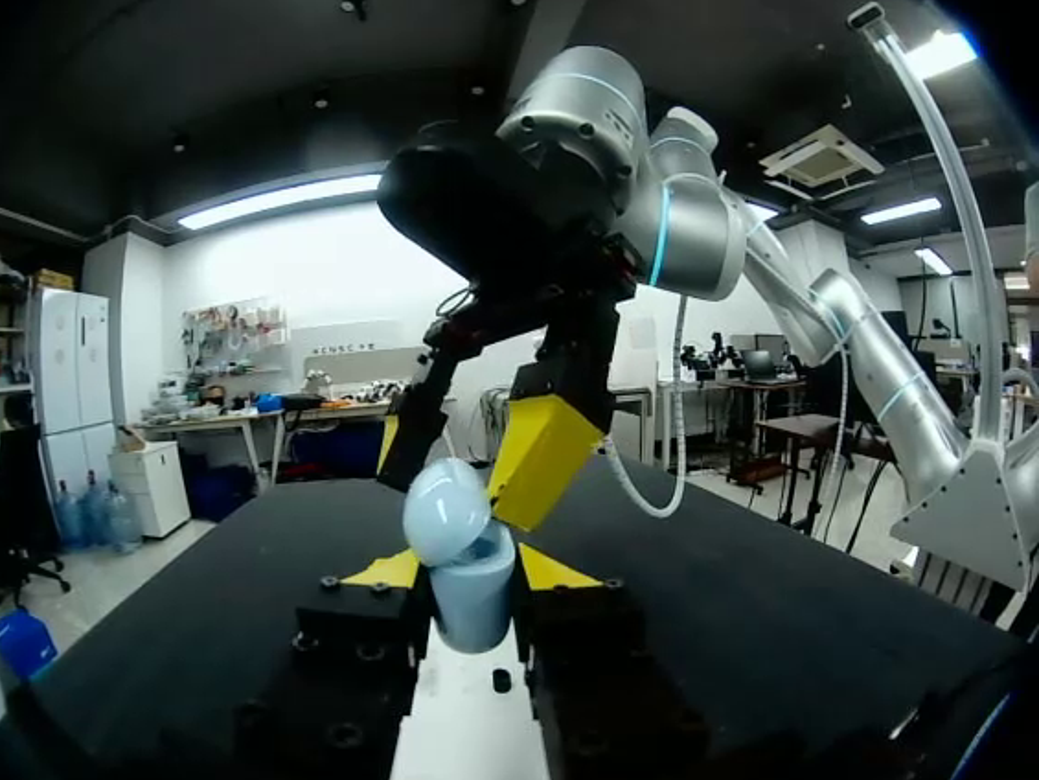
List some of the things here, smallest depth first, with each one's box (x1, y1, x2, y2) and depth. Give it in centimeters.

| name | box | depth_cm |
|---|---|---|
| laptop | [741, 350, 785, 386] | 241.2 |
| pegboard | [182, 298, 291, 375] | 291.9 |

